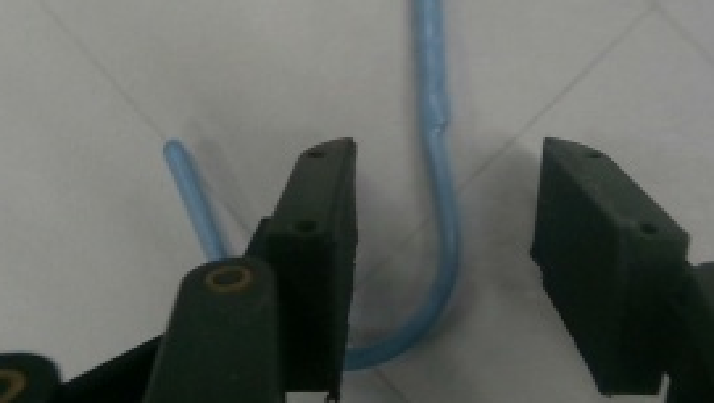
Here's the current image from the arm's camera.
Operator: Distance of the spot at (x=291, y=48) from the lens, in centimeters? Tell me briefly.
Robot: About 12.1 centimetres from the camera.
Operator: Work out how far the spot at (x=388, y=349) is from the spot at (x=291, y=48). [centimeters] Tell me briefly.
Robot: It's about 6.6 centimetres.
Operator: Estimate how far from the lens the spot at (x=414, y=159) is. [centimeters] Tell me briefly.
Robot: Approximately 11.8 centimetres.
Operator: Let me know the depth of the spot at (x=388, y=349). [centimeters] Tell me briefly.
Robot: About 12.0 centimetres.
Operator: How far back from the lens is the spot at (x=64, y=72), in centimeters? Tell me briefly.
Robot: That's 13.1 centimetres.
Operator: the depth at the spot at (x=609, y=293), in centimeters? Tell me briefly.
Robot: Approximately 7.1 centimetres.
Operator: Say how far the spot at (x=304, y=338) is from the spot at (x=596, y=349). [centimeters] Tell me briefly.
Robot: I get 3.9 centimetres.
